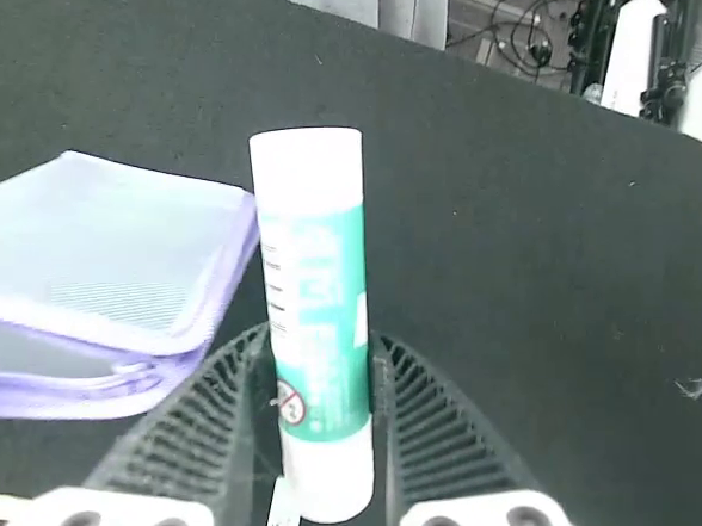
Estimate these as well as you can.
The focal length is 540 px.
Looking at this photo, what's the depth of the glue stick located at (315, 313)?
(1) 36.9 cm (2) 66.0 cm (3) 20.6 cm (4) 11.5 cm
(4) 11.5 cm
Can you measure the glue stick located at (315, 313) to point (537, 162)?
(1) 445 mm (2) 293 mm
(2) 293 mm
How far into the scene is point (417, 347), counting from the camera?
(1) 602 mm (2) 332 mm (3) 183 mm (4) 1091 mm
(2) 332 mm
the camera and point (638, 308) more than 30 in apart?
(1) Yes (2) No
(2) No
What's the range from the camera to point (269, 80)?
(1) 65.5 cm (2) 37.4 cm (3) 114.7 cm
(2) 37.4 cm
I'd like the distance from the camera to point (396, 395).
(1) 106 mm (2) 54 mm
(1) 106 mm
